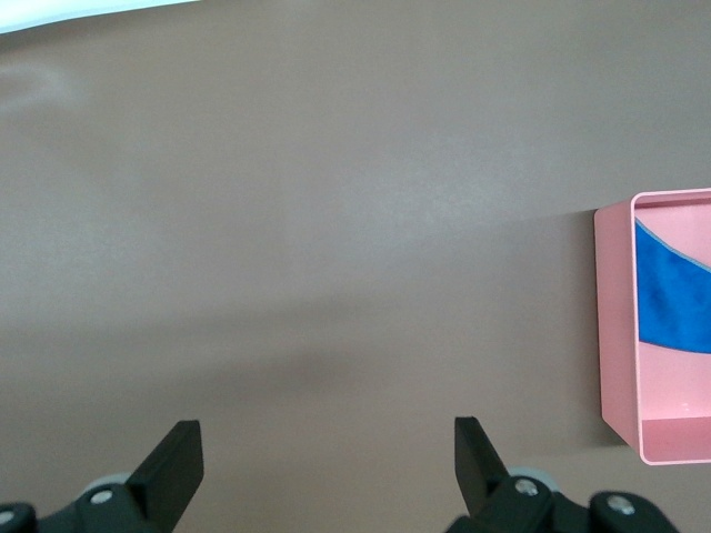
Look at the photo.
Seen from the camera, pixel 31,365 lies at a depth of 631mm.
The distance from the camera to pixel 610,53 is 576mm.
Seen from the camera, pixel 413,450 lies at a depth of 617mm.
The camera is separated from pixel 116,104 by 604mm.
The camera is separated from pixel 559,143 by 586mm.
The picture puts pixel 413,400 at a depth of 613mm.
